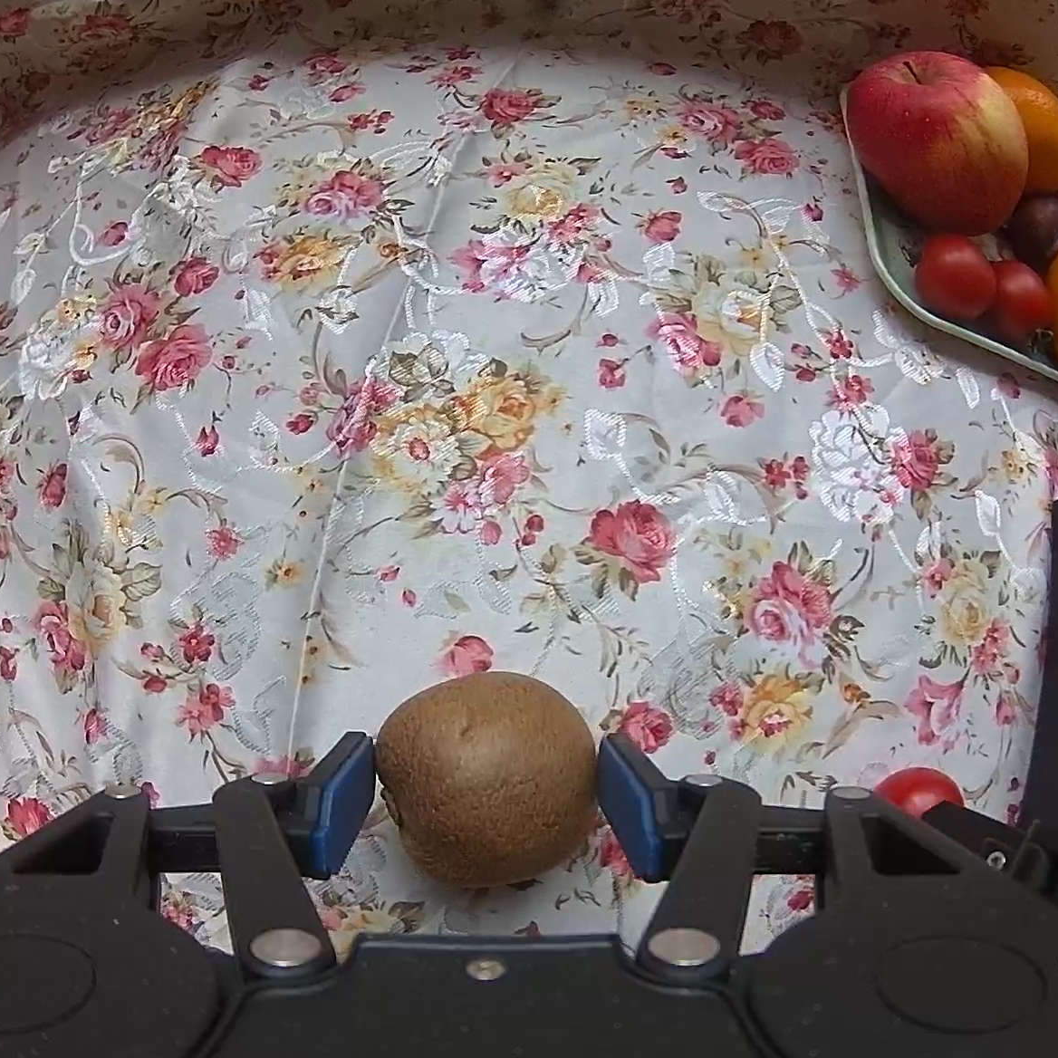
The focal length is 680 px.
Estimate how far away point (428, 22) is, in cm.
22.9
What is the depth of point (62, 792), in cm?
18.9
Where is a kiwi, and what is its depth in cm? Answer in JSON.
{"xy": [485, 778], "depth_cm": 13.3}
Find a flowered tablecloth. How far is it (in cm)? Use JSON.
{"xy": [336, 434], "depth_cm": 20.1}
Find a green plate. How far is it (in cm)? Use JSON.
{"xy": [889, 253], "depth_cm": 20.8}
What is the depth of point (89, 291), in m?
0.212
